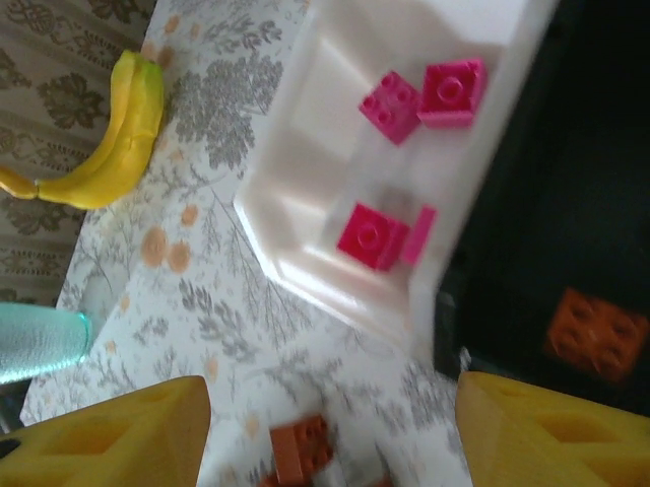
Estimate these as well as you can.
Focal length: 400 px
Input: What is the distance between the camera and point (x=387, y=390)? Reply in plain English.
Output: Somewhere near 24 centimetres.
Input: quick check: the banana at (x=112, y=142) or point (x=242, y=298) closer to cam? Reply in plain English.
Output: Point (x=242, y=298), I think.
Input: How far from the teal cup at (x=36, y=340) is the banana at (x=112, y=142)? Reply in plain English.
Output: Roughly 20 centimetres.
Input: I want to know how far the teal cup at (x=36, y=340) is from the camera. Reply in plain English.
Output: About 37 centimetres.
Input: Say the depth of point (x=442, y=52). Reply in plain English.
Output: Somewhere near 23 centimetres.
Input: How far away from the viewer does point (x=78, y=462) sit? Reply in plain English.
Output: The camera is 6 centimetres from point (x=78, y=462).
Input: Give the 3D distance separating point (x=78, y=462) and point (x=442, y=52). Reply in plain English.
Output: It comes to 25 centimetres.
Input: Please tell me the depth of point (x=341, y=188) as seen from the camera. Reply in plain English.
Output: I'd say 27 centimetres.
